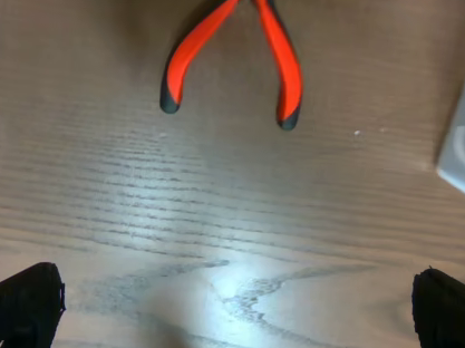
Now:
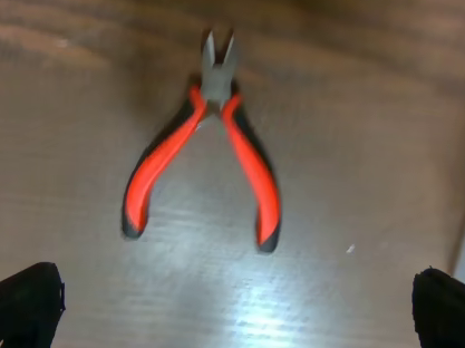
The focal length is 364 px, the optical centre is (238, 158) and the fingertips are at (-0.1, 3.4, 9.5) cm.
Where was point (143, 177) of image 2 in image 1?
[182, 55]
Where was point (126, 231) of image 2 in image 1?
[164, 107]
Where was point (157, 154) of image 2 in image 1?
[196, 33]
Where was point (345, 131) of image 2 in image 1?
[358, 24]
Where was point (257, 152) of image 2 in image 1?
[284, 36]
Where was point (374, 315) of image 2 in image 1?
[372, 193]
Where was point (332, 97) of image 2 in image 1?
out of view
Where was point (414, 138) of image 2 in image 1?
[415, 34]
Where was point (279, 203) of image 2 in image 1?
[301, 83]
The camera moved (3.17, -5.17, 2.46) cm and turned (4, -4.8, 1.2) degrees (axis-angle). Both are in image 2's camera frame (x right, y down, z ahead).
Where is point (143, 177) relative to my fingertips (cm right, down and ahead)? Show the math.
Same point in image 1: (182, 55)
Lens distortion: small
With the camera's turn undone = (182, 55) rotated by (-4, 4.8, -1.2) degrees = (212, 84)
Parallax in y = 84 − 177 = -93 px
Pixels from centre = 84 − 158 = -74 px
Depth = (focal length × move down − pixels from centre × move ahead) / parallax = (364 × (-5.17) − (-74) × 2.46) / (-93) = (-1881.88 − (-182.04)) / (-93) = -1699.84 / (-93) = 18.3 cm
Right of the camera = (x − centre x) × depth / focal length = (143 − 238) × 18.3 / 364 = -4.8 cm
Down from the camera = (y − centre y) × depth / focal length = (177 − 158) × 18.3 / 364 = 1.0 cm
From the fingertips = (right, down, depth) − fingertips = (-4.8, 1.0, 18.3) − (-0.1, 3.4, 9.5) = (-4.7, -2.4, 8.8) cm
If I closed now, would that point be between the fingertips? no
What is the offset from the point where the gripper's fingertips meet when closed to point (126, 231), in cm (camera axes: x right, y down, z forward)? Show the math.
Same point in image 1: (164, 107)
Lens distortion: small
With the camera's turn undone = (164, 107) rotated by (-4, 4.8, -1.2) degrees = (195, 134)
Parallax in y = 134 − 231 = -97 px
Pixels from centre = 134 − 158 = -24 px
Depth = (focal length × move down − pixels from centre × move ahead) / parallax = (364 × (-5.17) − (-24) × 2.46) / (-97) = (-1881.88 − (-59.04)) / (-97) = -1822.84 / (-97) = 18.8 cm
Right of the camera = (x − centre x) × depth / focal length = (126 − 238) × 18.8 / 364 = -5.8 cm
Down from the camera = (y − centre y) × depth / focal length = (231 − 158) × 18.8 / 364 = 3.8 cm
From the fingertips = (right, down, depth) − fingertips = (-5.8, 3.8, 18.8) − (-0.1, 3.4, 9.5) = (-5.7, 0.4, 9.3) cm
If I closed now, would that point be between the fingertips? no
